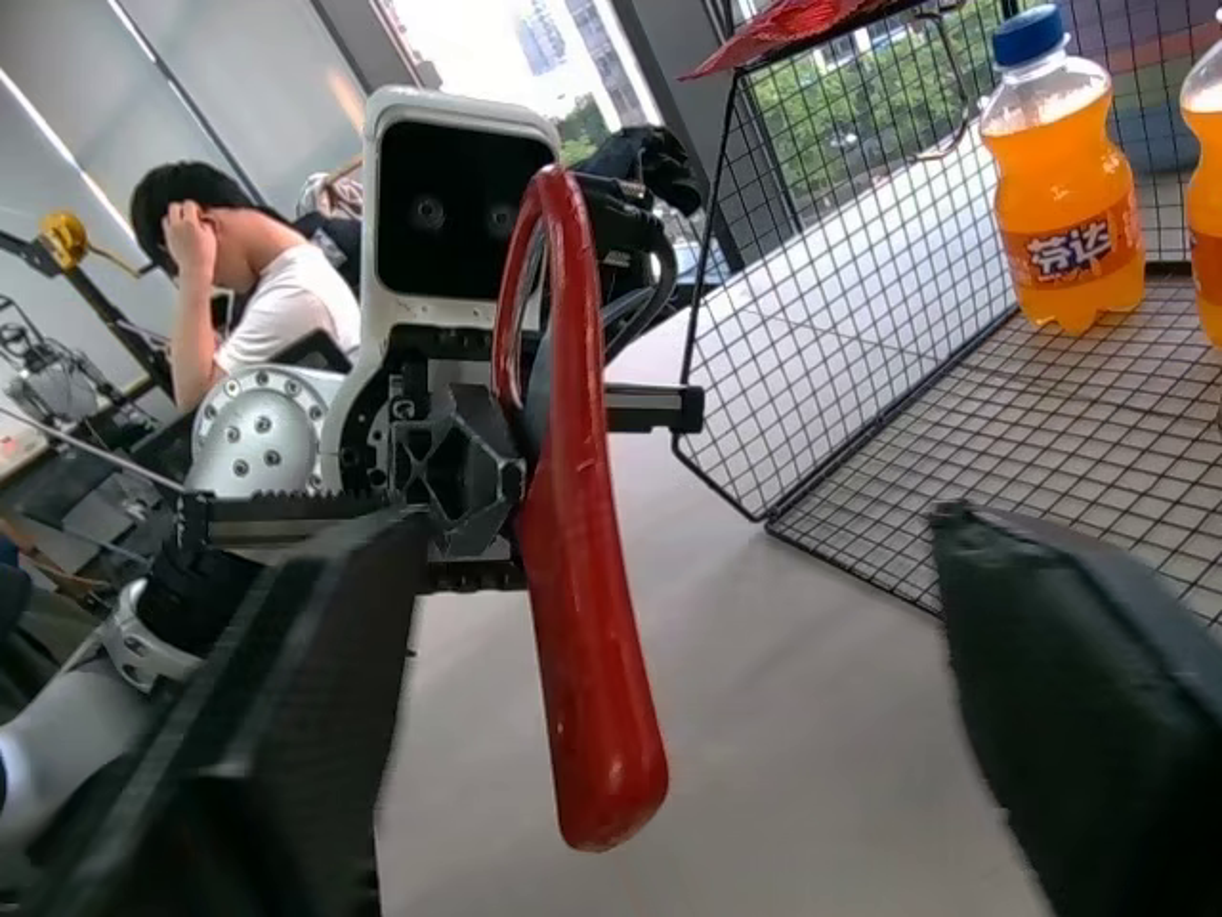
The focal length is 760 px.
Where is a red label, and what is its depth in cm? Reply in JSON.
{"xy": [1058, 258], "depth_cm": 36.7}
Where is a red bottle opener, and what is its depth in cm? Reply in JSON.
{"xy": [608, 755], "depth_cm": 7.8}
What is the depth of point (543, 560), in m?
0.097
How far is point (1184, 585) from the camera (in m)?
0.254
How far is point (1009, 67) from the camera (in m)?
0.344
